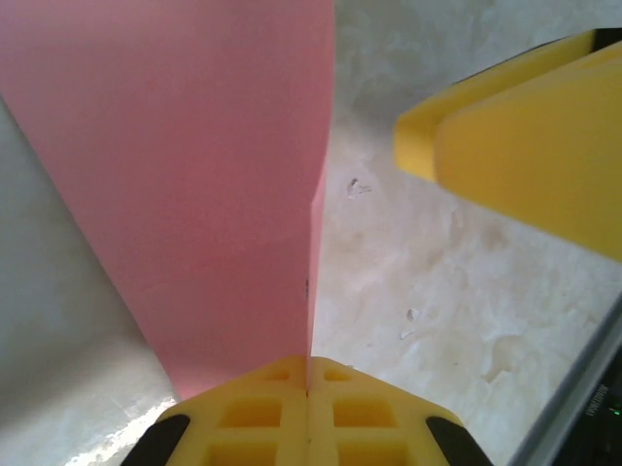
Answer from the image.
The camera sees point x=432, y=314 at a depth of 20 centimeters.
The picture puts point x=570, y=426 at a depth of 32 centimeters.
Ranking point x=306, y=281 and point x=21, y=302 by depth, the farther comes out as point x=306, y=281.
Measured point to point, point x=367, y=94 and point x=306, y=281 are 9 centimeters apart.
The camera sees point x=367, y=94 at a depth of 17 centimeters.
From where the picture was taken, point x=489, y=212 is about 23 centimeters away.
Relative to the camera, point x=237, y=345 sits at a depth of 13 centimeters.
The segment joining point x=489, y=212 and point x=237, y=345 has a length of 18 centimeters.
